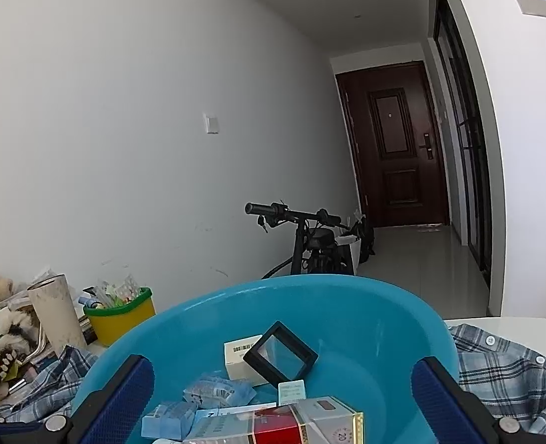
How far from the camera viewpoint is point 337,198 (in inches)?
123.99

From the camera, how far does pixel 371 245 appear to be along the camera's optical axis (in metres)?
3.16

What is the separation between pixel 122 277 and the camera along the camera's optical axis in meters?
0.89

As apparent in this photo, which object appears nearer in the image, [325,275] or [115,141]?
[325,275]

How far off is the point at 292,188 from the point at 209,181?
905mm

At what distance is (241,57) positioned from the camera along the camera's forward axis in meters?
1.71

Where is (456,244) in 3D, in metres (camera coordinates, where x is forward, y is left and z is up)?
(2.871, -1.964, -0.174)

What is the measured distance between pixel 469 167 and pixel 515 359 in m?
2.76

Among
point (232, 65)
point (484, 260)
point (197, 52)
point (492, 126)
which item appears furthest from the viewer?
point (484, 260)

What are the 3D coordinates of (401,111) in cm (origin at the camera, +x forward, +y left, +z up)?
(358.8, -164.3, 148.9)

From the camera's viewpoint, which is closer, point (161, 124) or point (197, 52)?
point (161, 124)

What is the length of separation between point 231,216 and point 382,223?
3.06 meters

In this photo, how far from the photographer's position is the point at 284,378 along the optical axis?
0.991ft

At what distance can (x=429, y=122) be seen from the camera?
11.303ft

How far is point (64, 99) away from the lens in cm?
72.5

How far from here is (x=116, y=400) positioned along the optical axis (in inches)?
2.89

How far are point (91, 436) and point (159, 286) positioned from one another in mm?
1045

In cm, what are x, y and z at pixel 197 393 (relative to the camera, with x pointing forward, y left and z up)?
(30.3, 8.9, -19.2)

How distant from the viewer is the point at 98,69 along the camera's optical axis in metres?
0.84

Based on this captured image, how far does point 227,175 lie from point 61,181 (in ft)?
2.82

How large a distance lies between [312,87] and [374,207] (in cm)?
190.2

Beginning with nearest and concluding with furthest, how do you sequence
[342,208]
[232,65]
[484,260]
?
[232,65] → [484,260] → [342,208]

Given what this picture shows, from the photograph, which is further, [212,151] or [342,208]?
[342,208]
